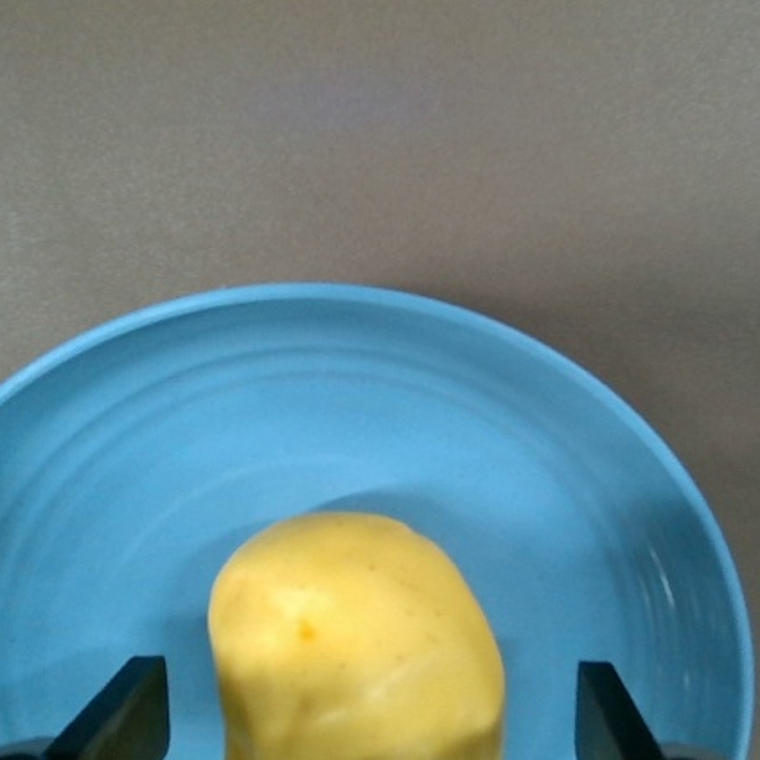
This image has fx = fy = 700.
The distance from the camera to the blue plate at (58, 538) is 16.0 cm.
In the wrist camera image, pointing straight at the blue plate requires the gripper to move up.
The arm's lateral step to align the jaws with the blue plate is 7.4 cm to the left.
